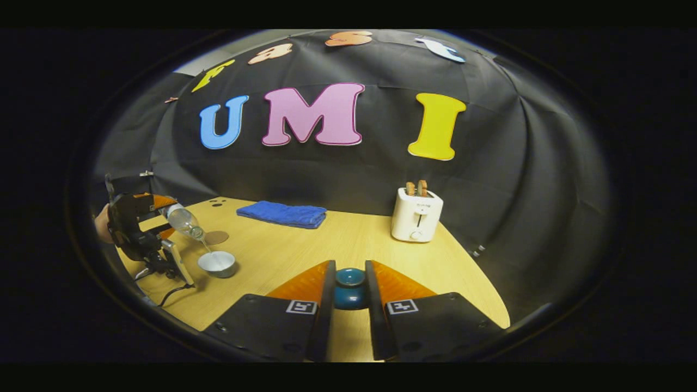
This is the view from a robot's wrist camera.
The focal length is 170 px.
Measure the straight-line distance from the folded blue towel at pixel (283, 214) to the white toaster at pixel (417, 214). Give it in inches. A rough figure will do. -> 18 inches
Does the dark teal teacup lid at pixel (349, 288) fall at a range of less than 8.9 inches from the camera? (Y/N) -> Y
Guess how far the point at (231, 213) is from the lens. Give it in inches. A rough figure will do. -> 22 inches
Is the camera closer to the folded blue towel at pixel (283, 214) than to the table at pixel (337, 245)? (Y/N) -> N
Which one's nearer, the point at (258, 172) or the point at (415, 228)? -> The point at (415, 228)
Seen from the camera, which is farther off, the white toaster at pixel (417, 214) or the point at (295, 161)? -> The point at (295, 161)
